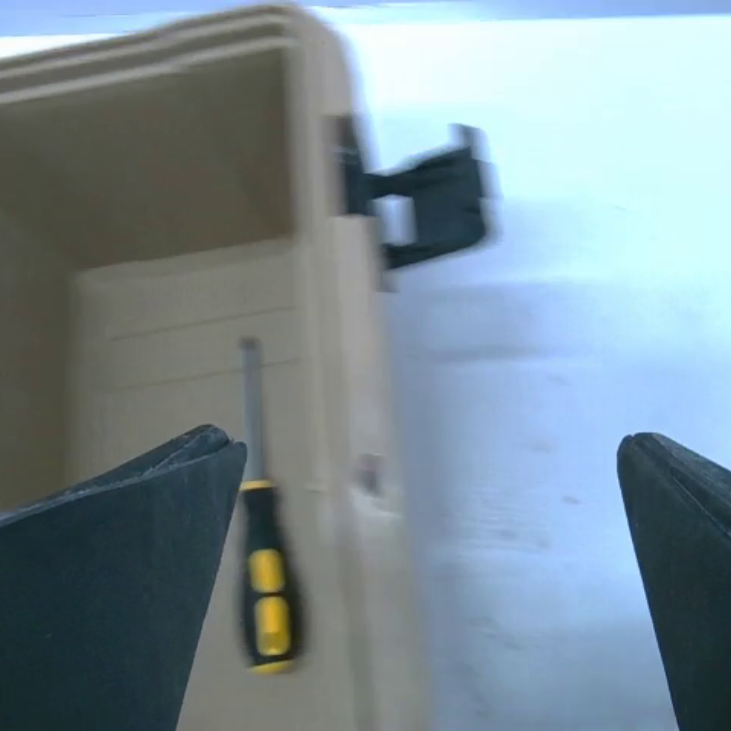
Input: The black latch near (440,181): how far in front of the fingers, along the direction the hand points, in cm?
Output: 17.5 centimetres
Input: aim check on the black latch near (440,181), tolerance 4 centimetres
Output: nope
